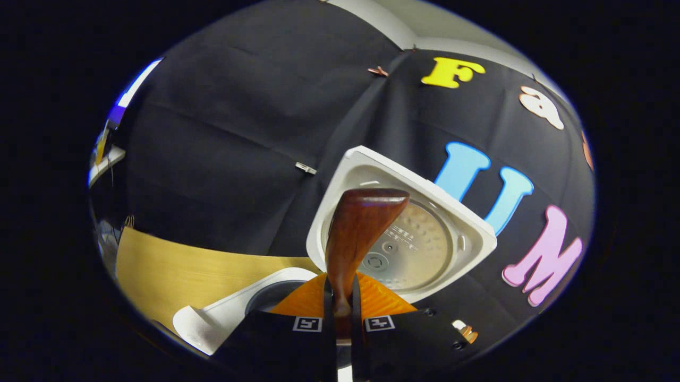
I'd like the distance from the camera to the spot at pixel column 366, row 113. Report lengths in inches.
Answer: 26.7 inches
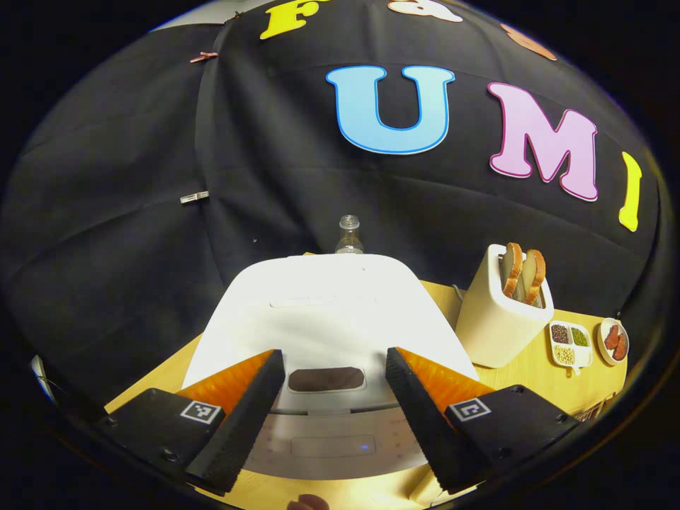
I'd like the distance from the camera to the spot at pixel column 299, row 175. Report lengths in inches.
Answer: 24.1 inches
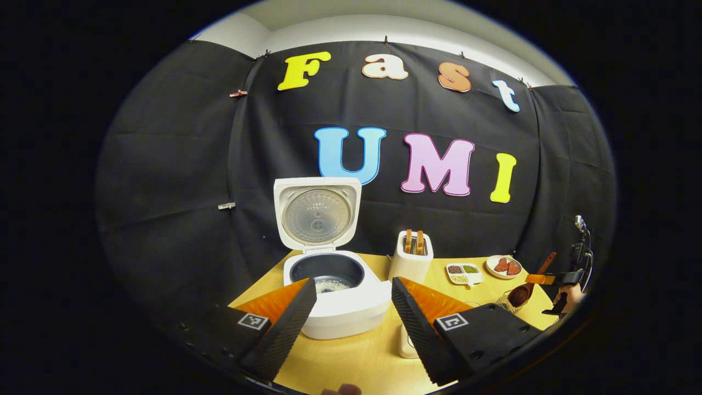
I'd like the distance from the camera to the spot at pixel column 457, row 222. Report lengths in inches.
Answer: 30.1 inches
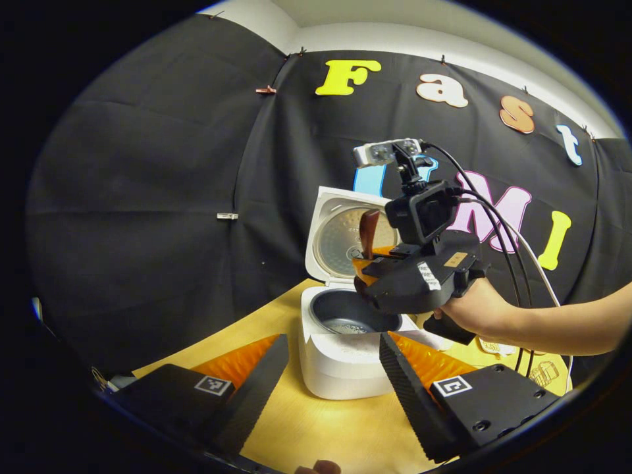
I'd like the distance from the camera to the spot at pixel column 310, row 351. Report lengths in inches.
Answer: 11.2 inches
